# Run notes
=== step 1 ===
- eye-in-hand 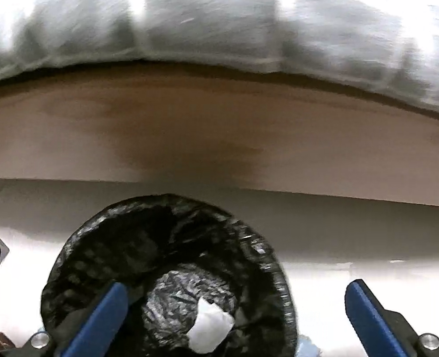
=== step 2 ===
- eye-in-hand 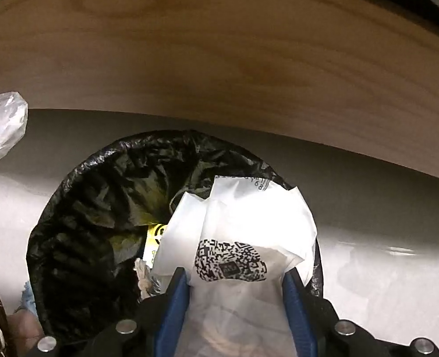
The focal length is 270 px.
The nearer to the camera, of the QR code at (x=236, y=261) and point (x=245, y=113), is the QR code at (x=236, y=261).
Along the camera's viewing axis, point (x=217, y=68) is 180 millimeters out.
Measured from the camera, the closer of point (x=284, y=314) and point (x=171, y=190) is point (x=284, y=314).
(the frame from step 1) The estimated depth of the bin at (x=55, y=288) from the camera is 249 millimeters.
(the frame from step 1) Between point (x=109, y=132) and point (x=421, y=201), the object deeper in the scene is point (x=421, y=201).
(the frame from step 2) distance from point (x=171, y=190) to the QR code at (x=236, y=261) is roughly 240 millimeters
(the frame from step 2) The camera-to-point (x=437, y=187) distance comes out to 506 millimeters.
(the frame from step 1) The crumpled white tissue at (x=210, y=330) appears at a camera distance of 435 millimeters.
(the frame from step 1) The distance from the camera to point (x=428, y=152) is 173 millimeters.
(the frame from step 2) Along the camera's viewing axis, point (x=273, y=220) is 113 millimeters out.
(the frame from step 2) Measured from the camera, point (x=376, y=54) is 128 millimeters away.
